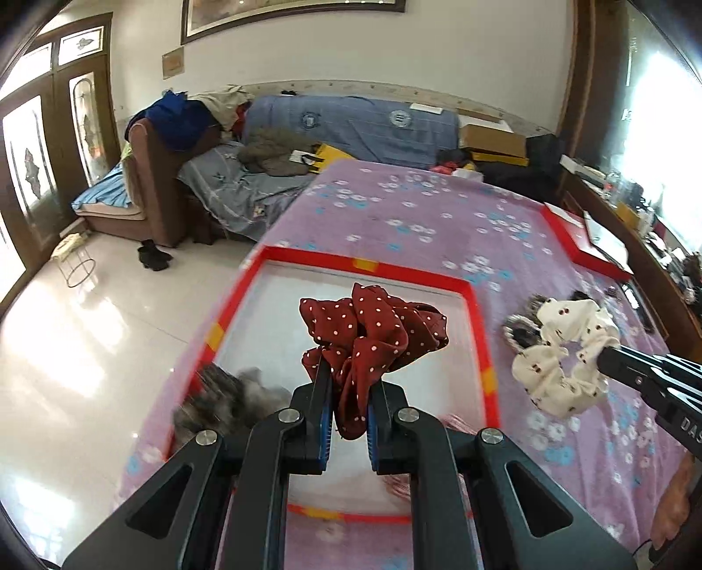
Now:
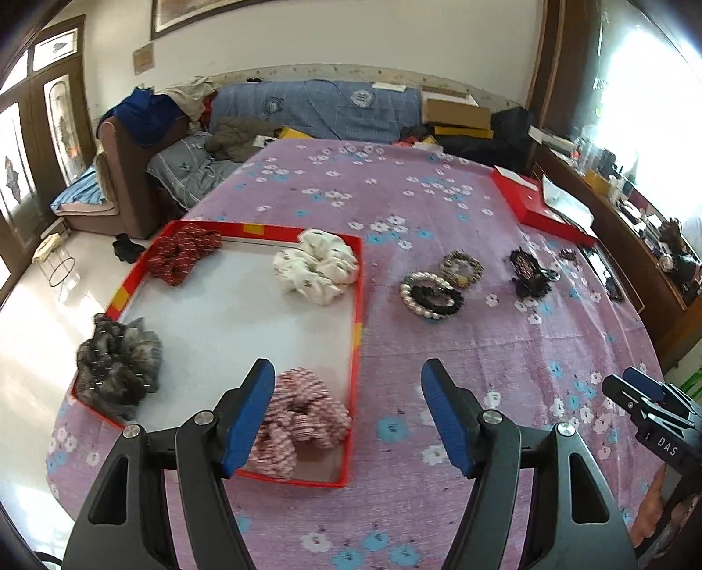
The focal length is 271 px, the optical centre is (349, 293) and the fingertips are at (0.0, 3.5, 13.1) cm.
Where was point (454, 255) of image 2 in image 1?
[536, 298]
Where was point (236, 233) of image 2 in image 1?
[343, 267]
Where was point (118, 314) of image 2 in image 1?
[213, 354]
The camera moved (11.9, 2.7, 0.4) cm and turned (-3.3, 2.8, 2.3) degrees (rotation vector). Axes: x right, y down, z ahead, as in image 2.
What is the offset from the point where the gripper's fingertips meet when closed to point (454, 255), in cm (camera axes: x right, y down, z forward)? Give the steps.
Match in image 1: (536, 298)
Lens distortion: too large to triangulate
Depth by eye ≈ 33.7 cm
Right of the camera ≈ 13.9 cm
Down from the camera ≈ -5.0 cm
From the fingertips = (right, down, depth) - fingertips = (13.9, -5.0, 33.7) - (0.0, 3.5, 13.1) = (13.9, -8.5, 20.6) cm
Between the fingers? no
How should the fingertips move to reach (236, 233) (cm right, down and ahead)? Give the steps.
Match in image 1: (343, 267)
Lens distortion: too large to triangulate
Depth by eye ≈ 31.8 cm
Right of the camera ≈ -14.4 cm
Down from the camera ≈ -7.7 cm
From the fingertips = (right, down, depth) - fingertips = (-14.4, -7.7, 31.8) - (0.0, 3.5, 13.1) = (-14.4, -11.2, 18.7) cm
Between the fingers? no
